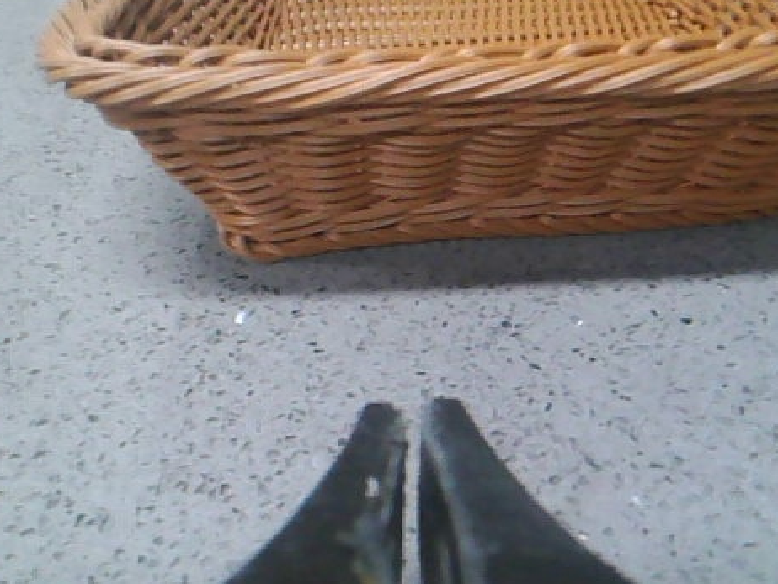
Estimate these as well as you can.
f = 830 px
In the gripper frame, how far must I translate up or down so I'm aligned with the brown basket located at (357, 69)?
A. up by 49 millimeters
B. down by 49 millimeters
A.
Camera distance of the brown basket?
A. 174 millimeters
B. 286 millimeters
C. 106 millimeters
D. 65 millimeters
A.
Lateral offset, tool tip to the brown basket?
Left by 9 millimeters.
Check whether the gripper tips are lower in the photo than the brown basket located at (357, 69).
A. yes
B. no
A.
